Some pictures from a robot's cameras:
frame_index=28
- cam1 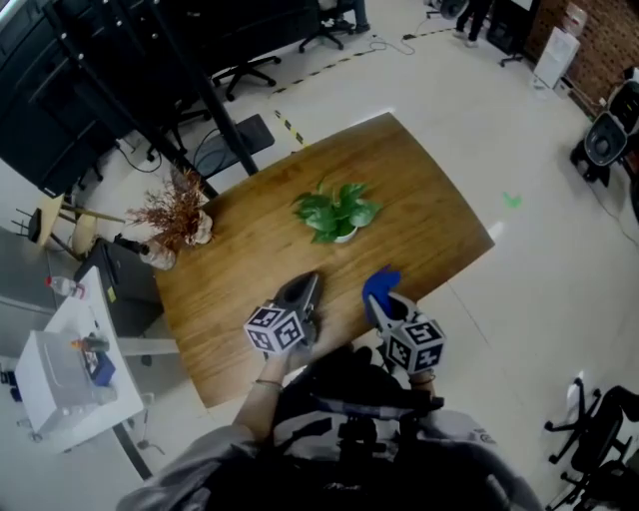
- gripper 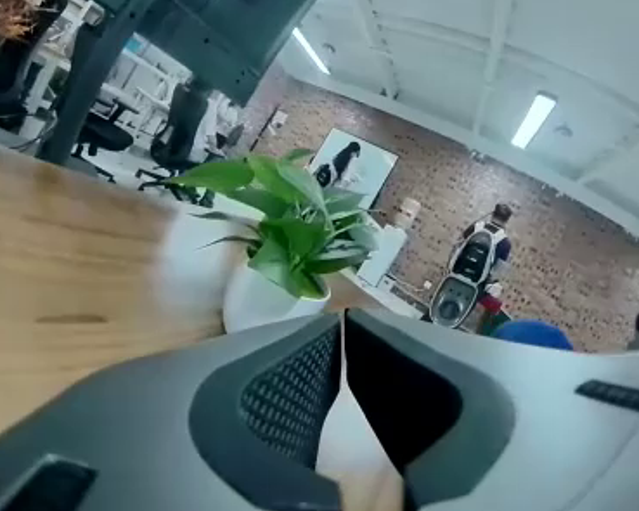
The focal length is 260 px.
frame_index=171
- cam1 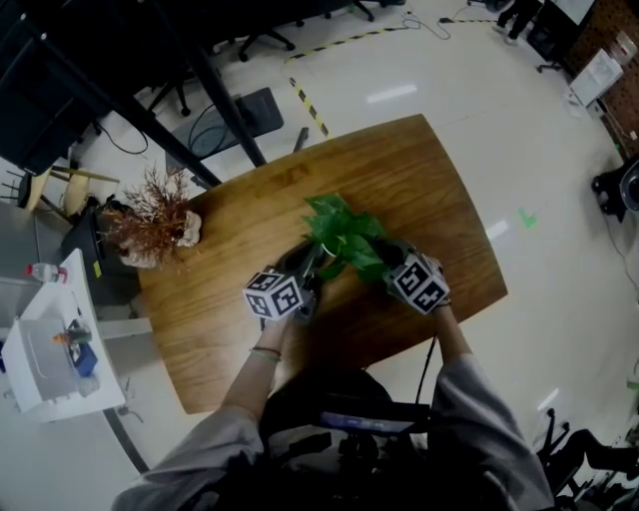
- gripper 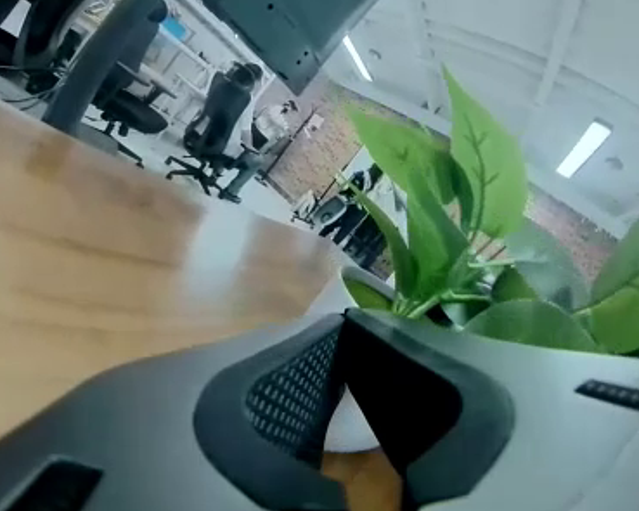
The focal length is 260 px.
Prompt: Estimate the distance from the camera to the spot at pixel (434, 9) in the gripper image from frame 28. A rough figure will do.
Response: About 1.6 metres.

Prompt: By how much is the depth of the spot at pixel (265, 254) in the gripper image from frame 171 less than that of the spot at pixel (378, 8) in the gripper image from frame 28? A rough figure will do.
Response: 1.6 metres.

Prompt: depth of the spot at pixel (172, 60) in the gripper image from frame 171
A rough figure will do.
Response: About 2.1 metres.

